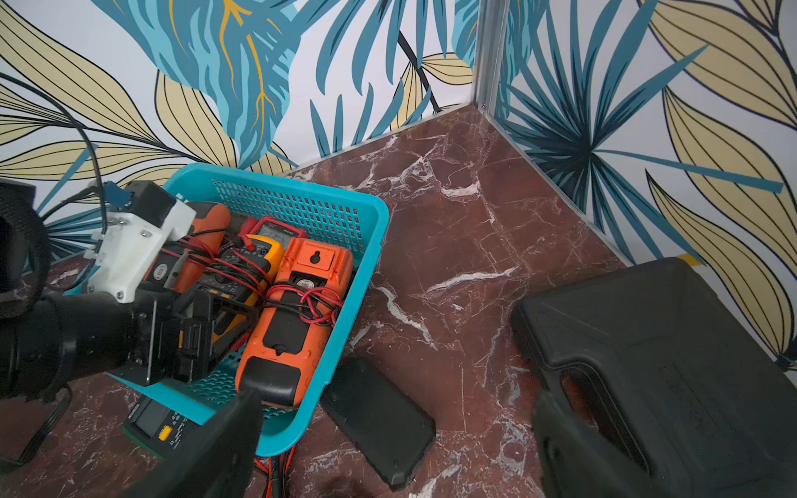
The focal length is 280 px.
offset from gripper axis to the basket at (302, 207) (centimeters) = 13.1 left / 4.5 down
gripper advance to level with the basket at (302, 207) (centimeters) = 31.8
